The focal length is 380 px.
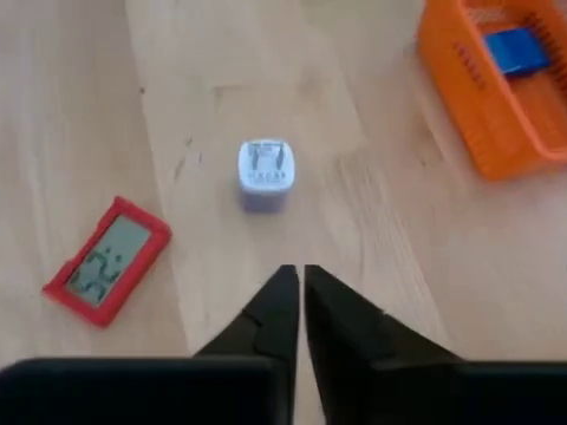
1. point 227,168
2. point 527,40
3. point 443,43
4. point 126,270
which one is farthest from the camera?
point 527,40

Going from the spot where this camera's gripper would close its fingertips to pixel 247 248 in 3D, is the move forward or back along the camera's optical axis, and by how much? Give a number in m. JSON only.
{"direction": "forward", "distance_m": 0.110}

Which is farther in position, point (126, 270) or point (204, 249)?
point (204, 249)

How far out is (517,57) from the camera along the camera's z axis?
0.917 ft

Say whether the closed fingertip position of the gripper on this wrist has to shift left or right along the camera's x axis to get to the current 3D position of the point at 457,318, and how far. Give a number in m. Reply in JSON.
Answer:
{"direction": "right", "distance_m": 0.092}

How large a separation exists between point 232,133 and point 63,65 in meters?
0.12

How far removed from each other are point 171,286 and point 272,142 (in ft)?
0.31

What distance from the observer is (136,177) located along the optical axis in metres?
0.22

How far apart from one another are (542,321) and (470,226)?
67 millimetres

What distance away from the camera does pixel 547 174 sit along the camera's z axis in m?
0.27

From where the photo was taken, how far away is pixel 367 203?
24.1 cm

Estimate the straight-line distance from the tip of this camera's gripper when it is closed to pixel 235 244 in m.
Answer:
0.11

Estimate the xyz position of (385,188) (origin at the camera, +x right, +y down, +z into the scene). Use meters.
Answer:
(0.063, -0.015, 0.246)

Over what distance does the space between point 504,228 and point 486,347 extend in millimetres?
76

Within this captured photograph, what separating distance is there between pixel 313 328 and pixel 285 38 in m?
0.24

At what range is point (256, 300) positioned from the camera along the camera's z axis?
0.08m

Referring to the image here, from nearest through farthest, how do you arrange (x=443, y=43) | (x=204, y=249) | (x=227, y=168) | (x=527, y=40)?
(x=204, y=249) < (x=227, y=168) < (x=443, y=43) < (x=527, y=40)

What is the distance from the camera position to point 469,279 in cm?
23.2

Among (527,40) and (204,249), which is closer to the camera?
(204,249)

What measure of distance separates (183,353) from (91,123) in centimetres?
14.7

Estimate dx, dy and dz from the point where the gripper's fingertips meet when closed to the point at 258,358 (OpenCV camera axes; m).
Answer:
(-0.008, -0.006, -0.072)

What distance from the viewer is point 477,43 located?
230 mm

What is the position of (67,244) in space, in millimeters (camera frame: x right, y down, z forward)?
(-117, 18, 205)

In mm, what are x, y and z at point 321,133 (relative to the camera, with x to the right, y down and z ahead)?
(25, -51, 254)

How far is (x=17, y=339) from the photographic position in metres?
0.18

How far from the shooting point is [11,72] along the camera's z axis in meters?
0.24
